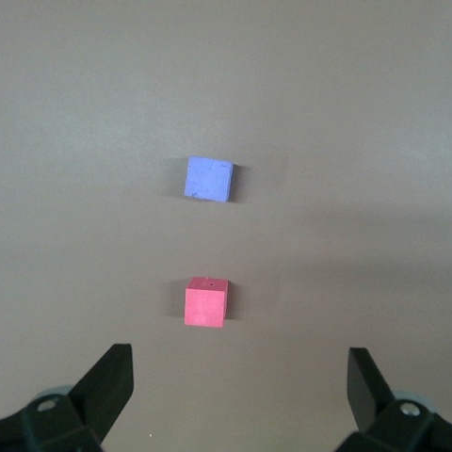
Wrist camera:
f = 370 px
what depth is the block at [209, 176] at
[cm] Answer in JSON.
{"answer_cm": 53.0}
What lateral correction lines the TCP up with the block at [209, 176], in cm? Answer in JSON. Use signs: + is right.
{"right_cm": -6.9}
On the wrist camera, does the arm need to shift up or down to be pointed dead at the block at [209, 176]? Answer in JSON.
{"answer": "up"}
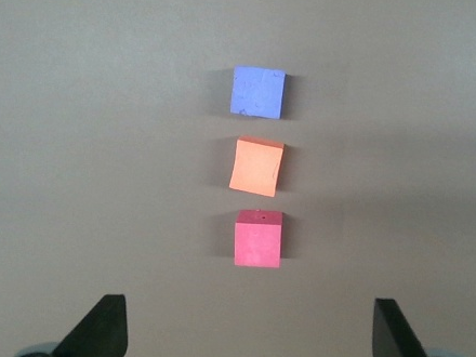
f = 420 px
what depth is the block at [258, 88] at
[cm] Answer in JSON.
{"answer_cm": 51.2}
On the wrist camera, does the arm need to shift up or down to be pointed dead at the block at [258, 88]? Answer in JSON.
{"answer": "up"}
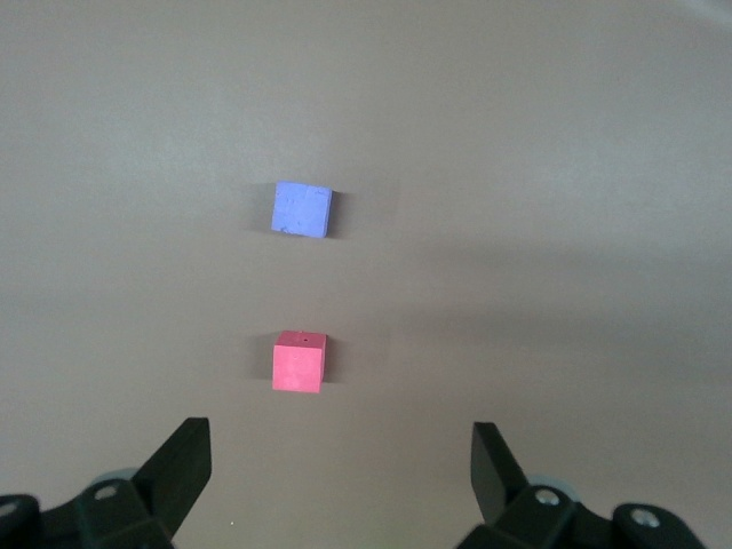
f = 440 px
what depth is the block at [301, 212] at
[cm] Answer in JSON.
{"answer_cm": 51.8}
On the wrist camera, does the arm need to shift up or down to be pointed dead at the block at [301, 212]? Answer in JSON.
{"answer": "up"}
